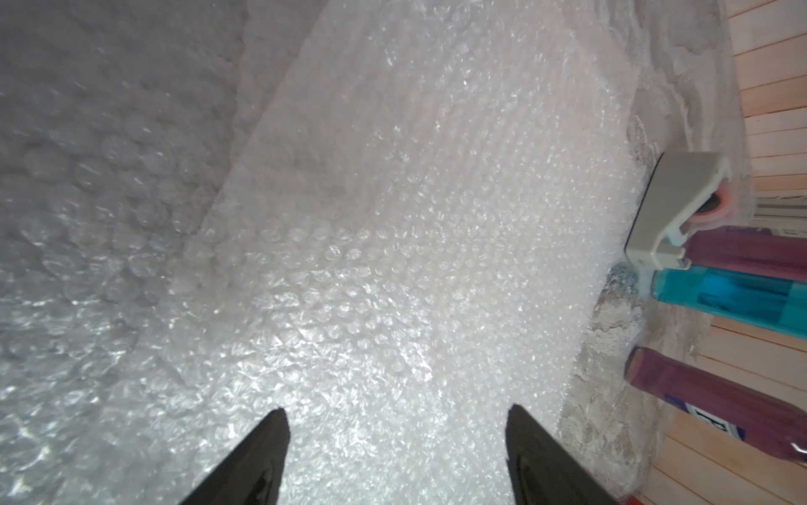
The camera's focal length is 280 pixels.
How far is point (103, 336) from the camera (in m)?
0.107
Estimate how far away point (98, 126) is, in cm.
9.7
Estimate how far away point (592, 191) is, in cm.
25.5
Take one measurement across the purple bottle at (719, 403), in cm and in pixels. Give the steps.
Actual size ≈ 5.2 cm
Edges: (711, 425), (729, 381)
Size in the image = √((729 − 711)² + (425 − 381)²) = 48 px
